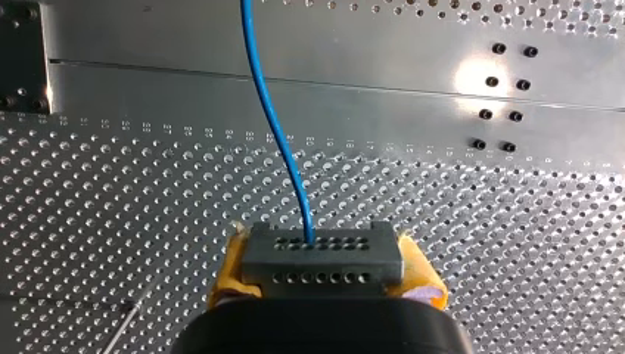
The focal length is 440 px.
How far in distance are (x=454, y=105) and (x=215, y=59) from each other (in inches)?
9.10

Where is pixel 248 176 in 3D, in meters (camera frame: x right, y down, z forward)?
(-0.068, -0.013, 0.453)

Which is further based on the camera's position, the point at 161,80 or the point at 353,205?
the point at 353,205

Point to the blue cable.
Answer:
(271, 124)

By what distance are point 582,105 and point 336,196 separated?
25.4 centimetres

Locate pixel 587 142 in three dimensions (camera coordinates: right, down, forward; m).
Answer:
(0.270, -0.047, 0.442)

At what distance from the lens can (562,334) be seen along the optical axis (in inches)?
20.16

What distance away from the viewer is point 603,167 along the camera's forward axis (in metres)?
0.450

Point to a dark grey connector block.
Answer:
(322,255)

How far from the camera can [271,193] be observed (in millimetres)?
456

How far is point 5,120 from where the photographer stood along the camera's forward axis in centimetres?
43.0

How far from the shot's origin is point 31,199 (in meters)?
0.459

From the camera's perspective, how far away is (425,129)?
436mm

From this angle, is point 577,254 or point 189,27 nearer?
point 189,27

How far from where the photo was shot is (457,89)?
16.71 inches

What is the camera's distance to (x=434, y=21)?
0.406 m

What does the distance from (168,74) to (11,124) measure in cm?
16.4

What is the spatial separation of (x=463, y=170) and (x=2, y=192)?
0.469 m

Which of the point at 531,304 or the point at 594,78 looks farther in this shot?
the point at 531,304
